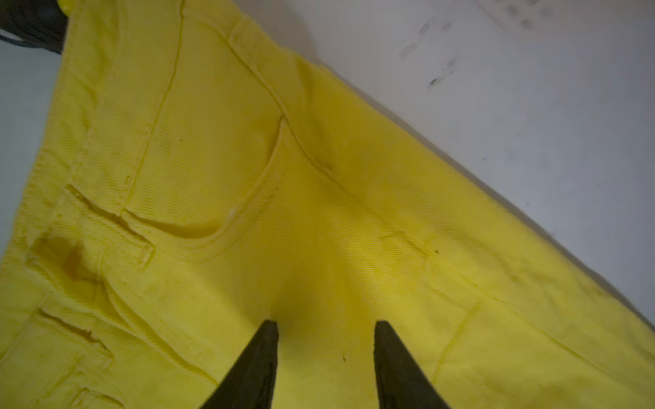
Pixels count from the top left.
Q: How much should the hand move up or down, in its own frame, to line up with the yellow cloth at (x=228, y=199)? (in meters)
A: The up/down offset of the yellow cloth at (x=228, y=199) from the tool axis, in the tool frame, is 0.036 meters up.
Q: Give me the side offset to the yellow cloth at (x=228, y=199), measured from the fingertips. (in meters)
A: Roughly 0.050 meters to the left for the yellow cloth at (x=228, y=199).
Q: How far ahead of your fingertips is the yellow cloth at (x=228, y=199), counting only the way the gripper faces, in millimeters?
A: 46 millimeters more.
